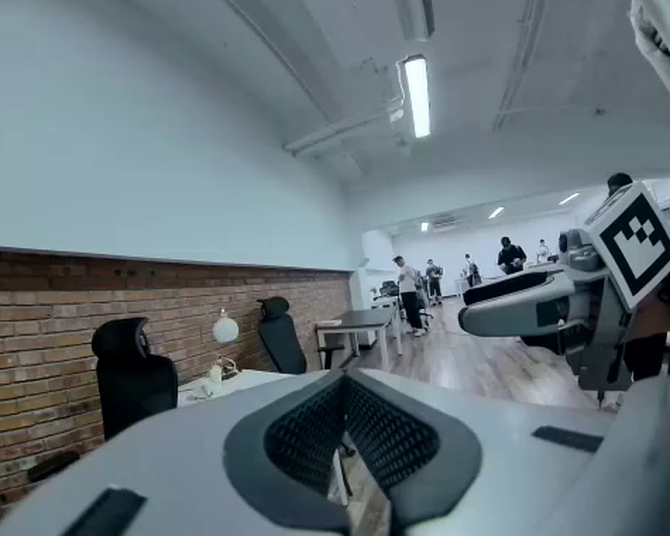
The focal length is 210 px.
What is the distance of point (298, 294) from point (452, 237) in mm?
4557

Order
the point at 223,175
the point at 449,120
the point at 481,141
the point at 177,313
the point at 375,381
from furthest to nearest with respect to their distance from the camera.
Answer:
1. the point at 481,141
2. the point at 449,120
3. the point at 223,175
4. the point at 177,313
5. the point at 375,381

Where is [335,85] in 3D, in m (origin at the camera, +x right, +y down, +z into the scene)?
(-0.015, -1.940, 1.875)

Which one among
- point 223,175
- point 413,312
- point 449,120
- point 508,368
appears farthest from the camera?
point 413,312

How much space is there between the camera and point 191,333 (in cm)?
112.1

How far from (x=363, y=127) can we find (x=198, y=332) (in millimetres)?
2340

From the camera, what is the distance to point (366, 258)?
376.5cm

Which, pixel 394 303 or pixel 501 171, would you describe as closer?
pixel 501 171

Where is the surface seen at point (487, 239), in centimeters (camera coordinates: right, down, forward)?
(387.5, -74.5, 474.0)

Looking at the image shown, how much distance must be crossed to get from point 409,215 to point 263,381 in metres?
3.221

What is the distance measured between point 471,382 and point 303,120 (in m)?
3.428

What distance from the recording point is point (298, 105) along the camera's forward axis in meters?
1.943

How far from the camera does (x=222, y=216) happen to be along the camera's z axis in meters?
1.305

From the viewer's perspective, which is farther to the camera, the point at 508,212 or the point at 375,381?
the point at 508,212

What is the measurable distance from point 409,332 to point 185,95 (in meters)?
4.847

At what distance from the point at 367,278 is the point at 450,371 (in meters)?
2.290

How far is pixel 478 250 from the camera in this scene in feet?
15.840

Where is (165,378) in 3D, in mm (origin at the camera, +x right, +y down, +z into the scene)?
(-560, 363, 560)

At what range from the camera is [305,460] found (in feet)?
0.232

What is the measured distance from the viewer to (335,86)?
188.9cm

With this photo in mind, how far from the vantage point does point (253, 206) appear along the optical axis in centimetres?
160.0

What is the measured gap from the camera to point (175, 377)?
57.2 centimetres

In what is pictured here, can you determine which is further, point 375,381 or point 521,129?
point 521,129
